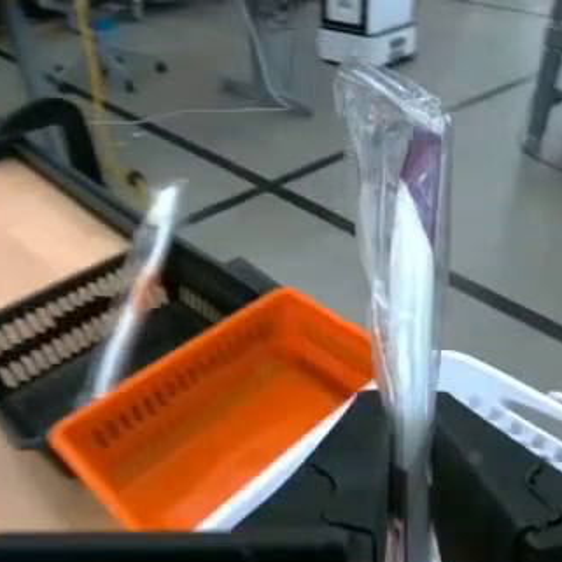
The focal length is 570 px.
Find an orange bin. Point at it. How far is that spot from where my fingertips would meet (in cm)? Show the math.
Where the fingertips would meet: pixel (400, 416), depth ≈ 10.9 cm
Orange bin: pixel (170, 443), depth ≈ 31.4 cm
Ahead = object depth - fingertip depth = 31.4 - 10.9 = 20.5 cm
Right of the fingertips ≈ -10.7 cm
Down from the fingertips ≈ 5.0 cm
Total distance = sqrt(ahead^2 + right^2 + down^2) = sqrt(20.5^2 + (-10.7)^2 + 5.0^2) = 23.7 cm
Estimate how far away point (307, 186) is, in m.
2.393
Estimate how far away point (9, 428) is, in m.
0.267
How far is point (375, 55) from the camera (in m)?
3.532
